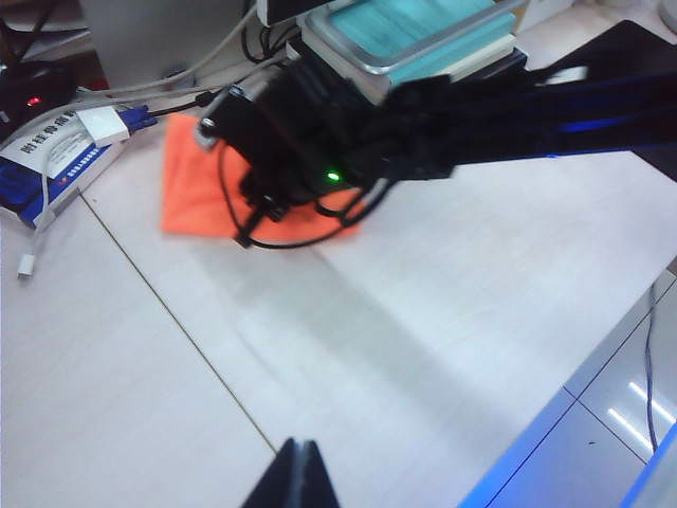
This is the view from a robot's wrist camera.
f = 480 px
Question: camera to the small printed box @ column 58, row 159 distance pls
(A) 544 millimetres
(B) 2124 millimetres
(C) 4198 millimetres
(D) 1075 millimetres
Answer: A

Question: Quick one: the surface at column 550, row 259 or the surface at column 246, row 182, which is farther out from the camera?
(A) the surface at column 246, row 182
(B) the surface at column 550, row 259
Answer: B

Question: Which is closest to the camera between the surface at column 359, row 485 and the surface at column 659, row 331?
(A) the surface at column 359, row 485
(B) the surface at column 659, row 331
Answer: A

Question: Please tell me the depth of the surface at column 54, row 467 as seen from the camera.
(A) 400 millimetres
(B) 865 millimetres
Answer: A

